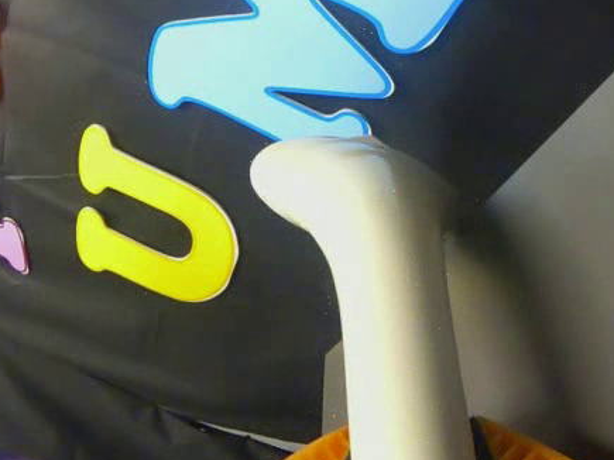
nearer the camera, the spot at pixel (x=55, y=424) or the spot at pixel (x=538, y=280):
The spot at pixel (x=538, y=280).
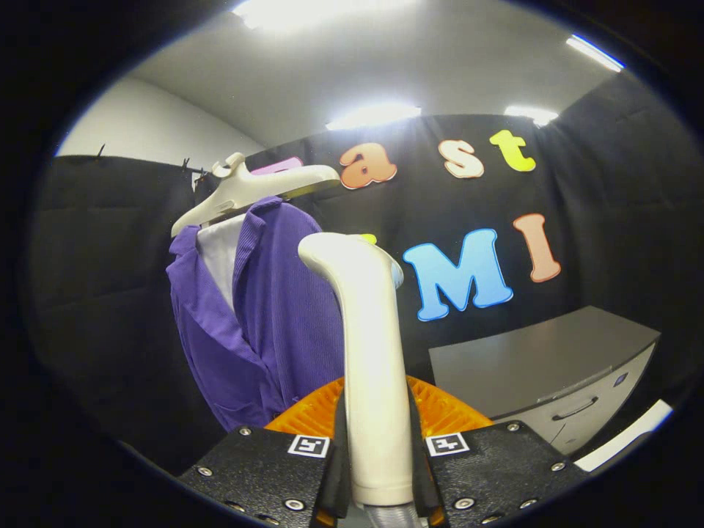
nearer the camera, the cream garment steamer at (x=369, y=352) or the purple shirt at (x=281, y=308):
The cream garment steamer.
